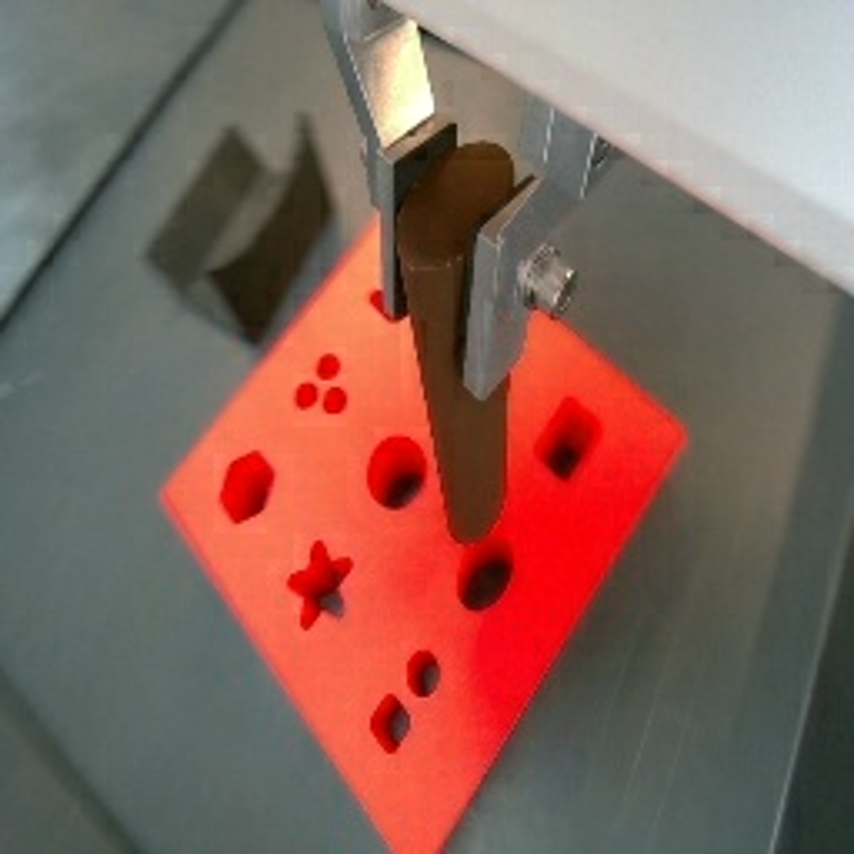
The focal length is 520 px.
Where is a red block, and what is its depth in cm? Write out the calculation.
Pixel: (411, 655)
Edge pixels: (217, 424), (565, 641)
Span in pixels = √((565 − 217)² + (641 − 424)²) = 410 px
Physical span ≈ 23.4 cm
Distance from the camera = focal length × physical span / span in pixels = 520 × 23.4 / 410 = 29.7 cm
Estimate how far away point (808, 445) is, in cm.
32.8
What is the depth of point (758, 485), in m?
0.33
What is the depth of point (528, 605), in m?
0.28
